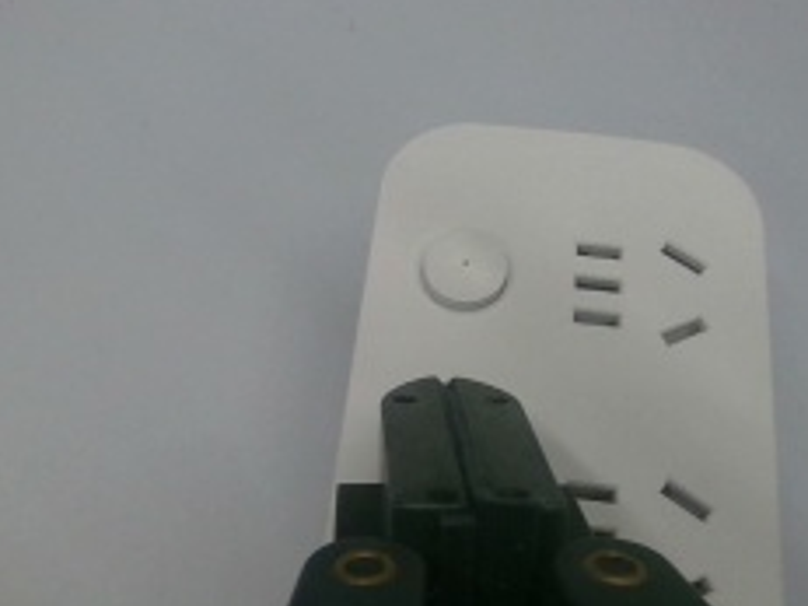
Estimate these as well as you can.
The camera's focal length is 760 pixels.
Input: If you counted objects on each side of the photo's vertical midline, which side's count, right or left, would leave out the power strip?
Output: Left
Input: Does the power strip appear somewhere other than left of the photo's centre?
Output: Yes
